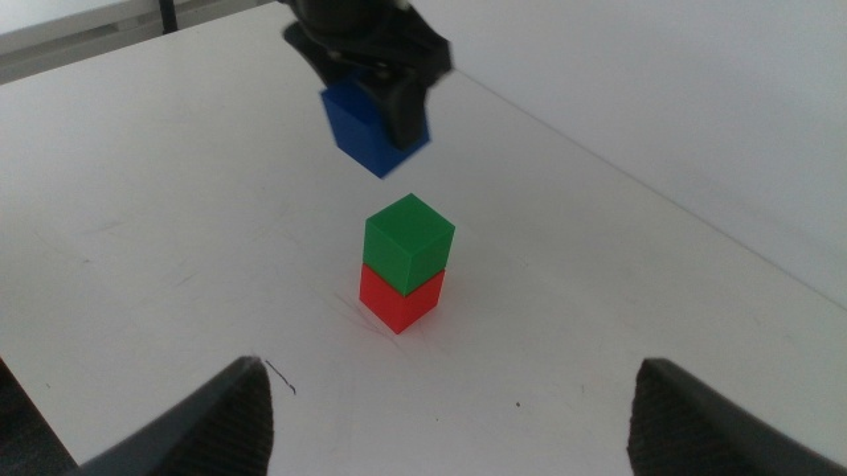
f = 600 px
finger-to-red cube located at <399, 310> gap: 0.370 m
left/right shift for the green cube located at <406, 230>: 0.019 m to the left
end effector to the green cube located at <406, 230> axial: 0.326 m
